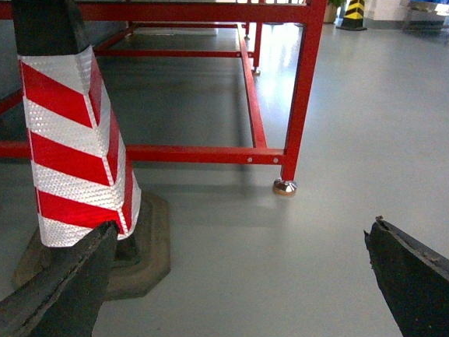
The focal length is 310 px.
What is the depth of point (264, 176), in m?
1.13
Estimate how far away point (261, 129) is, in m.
1.13
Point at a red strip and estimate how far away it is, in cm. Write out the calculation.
Position in the image: (43, 90)
Edges: (48, 109), (62, 85)
Size in pixels = √((62 − 48)² + (109 − 85)²) = 28 px
Real size ≈ 5.3 cm
Depth = focal length × real size ÷ size in pixels = 310 × 5.3 ÷ 28 = 58.7 cm
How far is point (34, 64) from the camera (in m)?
0.55
